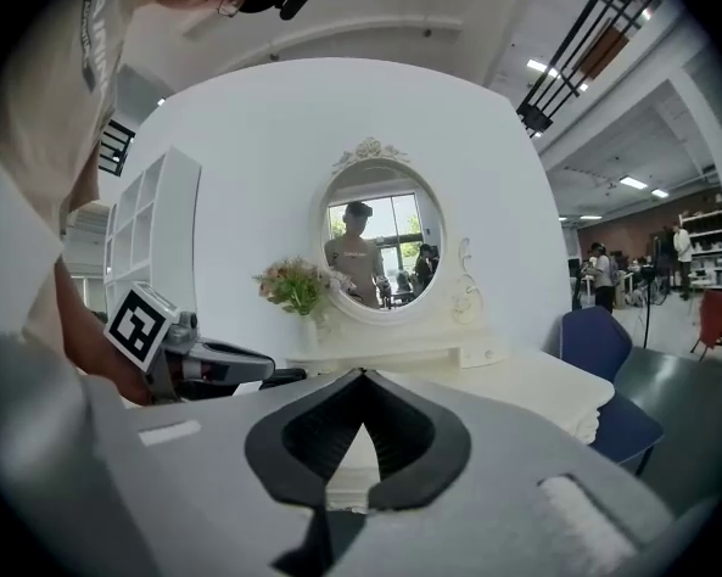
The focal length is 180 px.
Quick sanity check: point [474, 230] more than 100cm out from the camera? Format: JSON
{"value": false}
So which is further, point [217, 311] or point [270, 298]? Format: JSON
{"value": "point [217, 311]"}
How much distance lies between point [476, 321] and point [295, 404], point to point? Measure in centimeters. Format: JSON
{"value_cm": 67.1}
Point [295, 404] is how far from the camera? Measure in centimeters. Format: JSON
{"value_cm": 6.8}
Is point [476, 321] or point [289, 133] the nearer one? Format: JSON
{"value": "point [476, 321]"}
